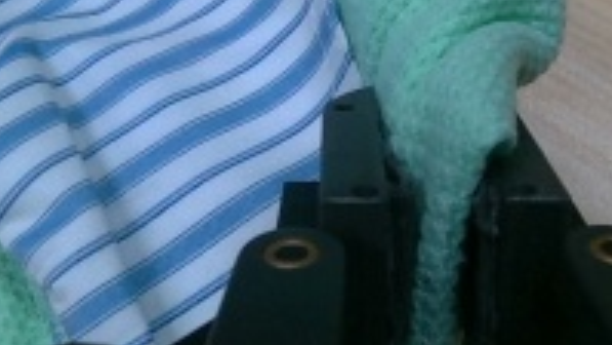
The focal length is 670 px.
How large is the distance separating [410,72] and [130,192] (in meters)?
0.051

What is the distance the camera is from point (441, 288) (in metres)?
0.083

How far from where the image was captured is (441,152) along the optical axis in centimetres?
8.2

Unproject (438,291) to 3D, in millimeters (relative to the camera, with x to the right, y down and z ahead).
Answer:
(16, 14, 83)

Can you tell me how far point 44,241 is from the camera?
0.105 meters

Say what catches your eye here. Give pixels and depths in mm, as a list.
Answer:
- striped cloth (106, 38): 128 mm

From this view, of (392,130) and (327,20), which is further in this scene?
(327,20)

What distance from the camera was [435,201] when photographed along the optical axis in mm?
82

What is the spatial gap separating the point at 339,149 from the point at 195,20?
0.185ft

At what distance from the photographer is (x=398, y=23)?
91 mm

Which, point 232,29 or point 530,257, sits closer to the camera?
point 530,257

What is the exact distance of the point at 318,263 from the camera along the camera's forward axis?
0.224 ft

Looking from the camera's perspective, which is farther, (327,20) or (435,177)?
(327,20)

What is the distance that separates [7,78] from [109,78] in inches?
0.66

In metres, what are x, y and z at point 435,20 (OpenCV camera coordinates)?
(0.017, -0.020, 0.087)

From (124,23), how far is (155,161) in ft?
0.108

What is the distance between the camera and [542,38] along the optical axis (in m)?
0.087

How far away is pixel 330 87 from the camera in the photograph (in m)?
0.113
